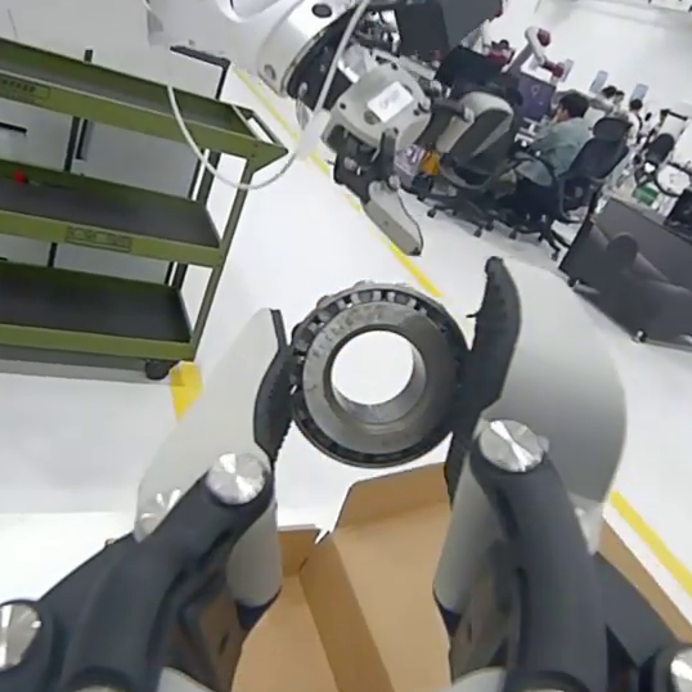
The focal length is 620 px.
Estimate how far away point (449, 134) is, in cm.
45.9
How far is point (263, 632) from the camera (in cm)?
56.7
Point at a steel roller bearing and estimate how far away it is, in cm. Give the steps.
Pixel: (396, 430)
Opposite edges: (368, 467), (385, 285)
Apparent span = sqrt((385 - 368)^2 + (467 - 285)^2) = 183 px
True span: about 3.7 cm
Distance = focal length * true span / apparent span = 620 * 3.7 / 183 = 12.5 cm
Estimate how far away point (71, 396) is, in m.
1.604
